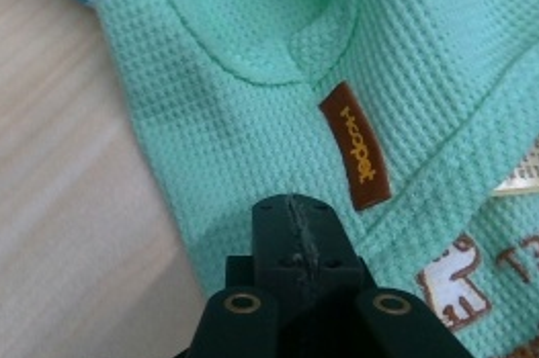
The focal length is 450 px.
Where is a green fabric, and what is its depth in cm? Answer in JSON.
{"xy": [486, 52], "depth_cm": 11.3}
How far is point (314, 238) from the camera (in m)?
0.084
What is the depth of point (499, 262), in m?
0.118
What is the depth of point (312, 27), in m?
0.112
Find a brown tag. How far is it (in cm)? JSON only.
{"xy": [347, 121], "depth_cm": 10.2}
